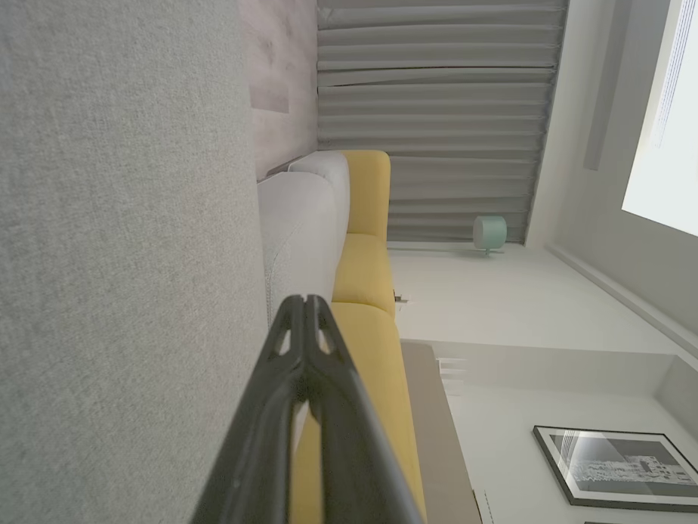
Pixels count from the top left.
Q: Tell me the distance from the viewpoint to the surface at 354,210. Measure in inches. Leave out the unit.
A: 113.3
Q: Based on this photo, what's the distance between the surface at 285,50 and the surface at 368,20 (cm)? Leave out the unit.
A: 150.1
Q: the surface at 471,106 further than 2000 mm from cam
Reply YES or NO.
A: YES
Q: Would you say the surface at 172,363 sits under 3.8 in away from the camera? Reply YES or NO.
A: NO
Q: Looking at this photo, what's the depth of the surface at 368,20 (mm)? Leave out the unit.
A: 3230
